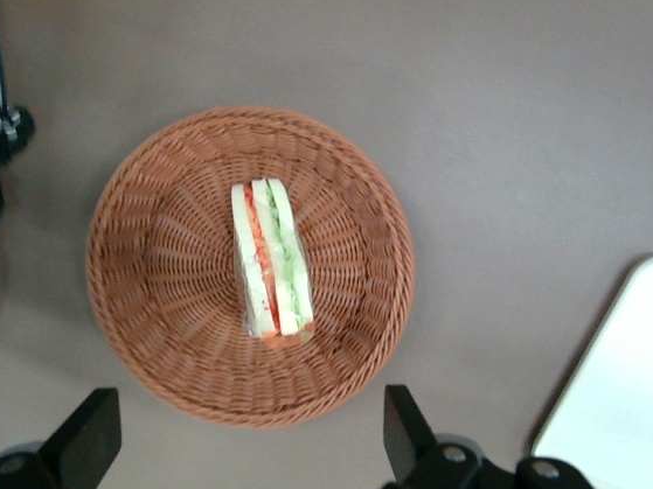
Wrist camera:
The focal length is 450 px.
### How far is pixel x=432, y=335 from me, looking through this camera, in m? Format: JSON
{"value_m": 0.469}

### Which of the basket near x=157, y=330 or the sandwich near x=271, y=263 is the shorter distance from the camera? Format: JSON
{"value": "sandwich"}

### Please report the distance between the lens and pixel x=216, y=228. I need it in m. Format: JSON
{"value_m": 0.429}

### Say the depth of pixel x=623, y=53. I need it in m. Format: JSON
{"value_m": 0.425}

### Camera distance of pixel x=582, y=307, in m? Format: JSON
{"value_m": 0.465}

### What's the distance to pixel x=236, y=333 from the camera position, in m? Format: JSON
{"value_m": 0.455}

